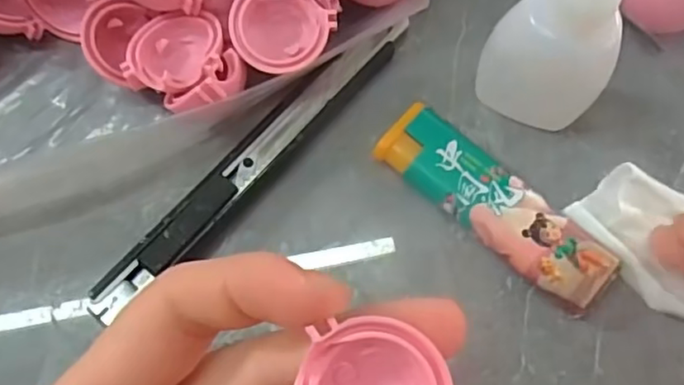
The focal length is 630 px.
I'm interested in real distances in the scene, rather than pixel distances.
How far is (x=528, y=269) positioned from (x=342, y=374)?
3.34 inches

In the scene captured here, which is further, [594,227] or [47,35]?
[47,35]

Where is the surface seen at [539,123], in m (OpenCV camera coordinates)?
(0.064, -0.022, 0.206)

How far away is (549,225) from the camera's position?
19.0 centimetres

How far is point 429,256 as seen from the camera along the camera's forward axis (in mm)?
199

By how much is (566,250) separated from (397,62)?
0.083 meters

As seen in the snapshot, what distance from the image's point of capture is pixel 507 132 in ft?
0.686

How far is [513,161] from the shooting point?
206 mm

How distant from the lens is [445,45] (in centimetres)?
21.8

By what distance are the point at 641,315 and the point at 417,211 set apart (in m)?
0.074

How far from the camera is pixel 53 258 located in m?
0.196

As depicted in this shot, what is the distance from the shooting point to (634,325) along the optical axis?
0.190 metres

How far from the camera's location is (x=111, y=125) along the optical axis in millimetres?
209

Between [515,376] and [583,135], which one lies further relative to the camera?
[583,135]

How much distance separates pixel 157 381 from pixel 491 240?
10.5cm

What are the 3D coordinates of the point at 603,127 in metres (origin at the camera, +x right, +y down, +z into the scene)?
(0.087, -0.022, 0.211)

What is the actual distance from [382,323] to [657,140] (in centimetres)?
13.9

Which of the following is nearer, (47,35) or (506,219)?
(506,219)

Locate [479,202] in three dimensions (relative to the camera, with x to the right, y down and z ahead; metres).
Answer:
(0.042, 0.003, 0.192)

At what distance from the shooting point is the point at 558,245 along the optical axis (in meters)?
0.188

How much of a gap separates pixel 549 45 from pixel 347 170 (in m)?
0.072
